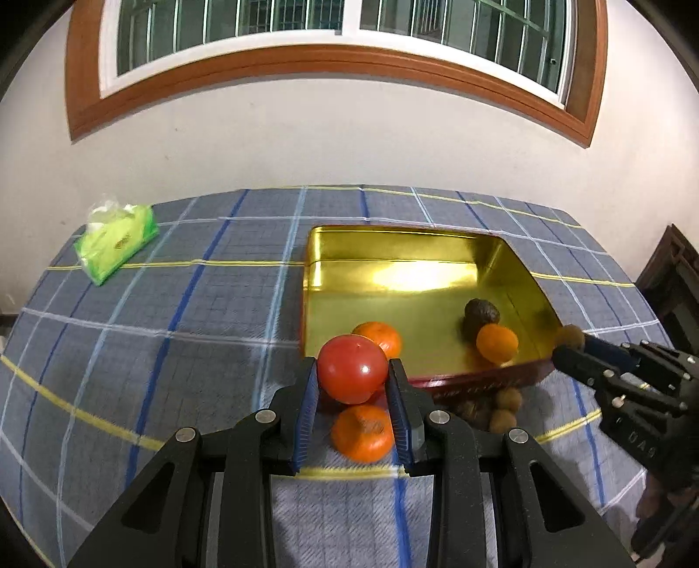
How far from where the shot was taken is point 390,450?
0.552ft

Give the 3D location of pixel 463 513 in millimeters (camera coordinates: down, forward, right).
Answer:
(45, 39, 24)

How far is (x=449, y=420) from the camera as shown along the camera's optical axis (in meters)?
0.071

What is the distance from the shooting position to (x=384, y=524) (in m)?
0.128

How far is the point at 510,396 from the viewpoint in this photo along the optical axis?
17.9cm

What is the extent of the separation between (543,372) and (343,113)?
57.6cm

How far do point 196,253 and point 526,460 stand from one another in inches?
14.74

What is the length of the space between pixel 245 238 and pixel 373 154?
38.1 cm

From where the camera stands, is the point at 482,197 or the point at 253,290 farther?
the point at 482,197

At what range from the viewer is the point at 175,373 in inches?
7.64

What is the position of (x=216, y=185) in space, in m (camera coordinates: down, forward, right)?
(-0.264, 0.551, -0.321)

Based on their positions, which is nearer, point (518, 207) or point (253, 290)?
point (253, 290)

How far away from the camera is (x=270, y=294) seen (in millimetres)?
269

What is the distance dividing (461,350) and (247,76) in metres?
0.606

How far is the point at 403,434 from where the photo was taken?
0.237ft

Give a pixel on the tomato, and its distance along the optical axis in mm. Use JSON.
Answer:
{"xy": [352, 368], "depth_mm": 102}

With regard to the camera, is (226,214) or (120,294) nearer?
(120,294)

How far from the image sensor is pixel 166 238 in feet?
1.099
